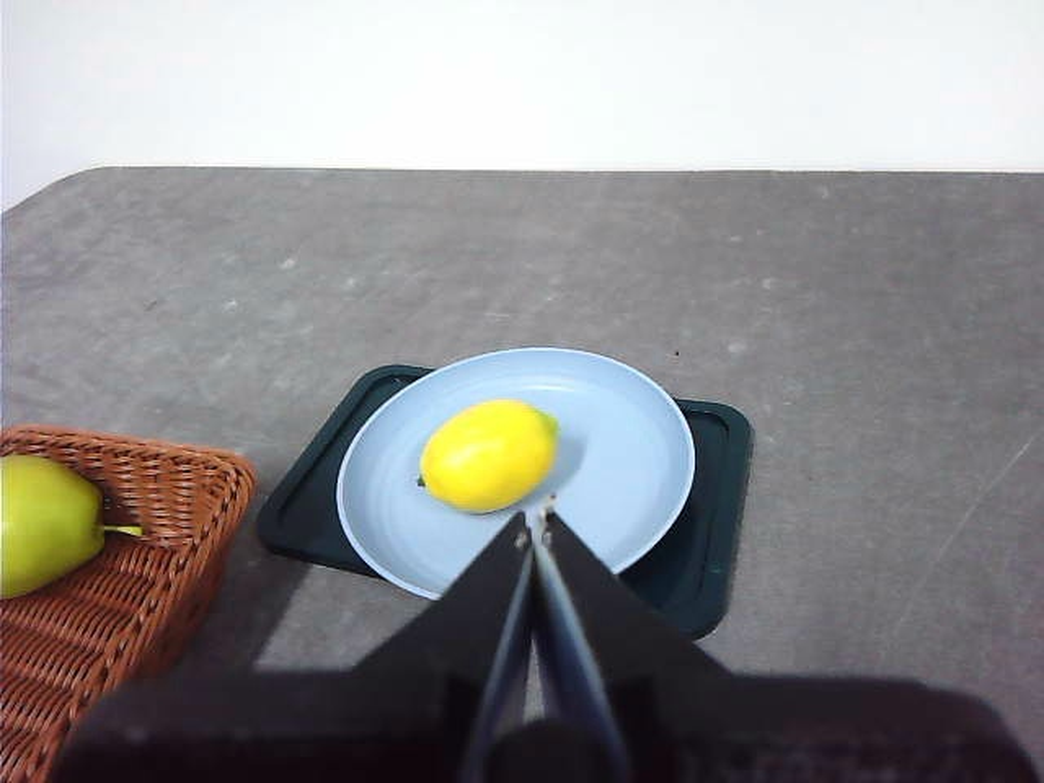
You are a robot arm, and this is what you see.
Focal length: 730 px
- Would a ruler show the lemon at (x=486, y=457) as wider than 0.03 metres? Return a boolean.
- True
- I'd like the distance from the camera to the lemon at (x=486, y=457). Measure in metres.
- 0.380 metres.
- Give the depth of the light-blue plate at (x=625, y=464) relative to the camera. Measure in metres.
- 0.425 metres.
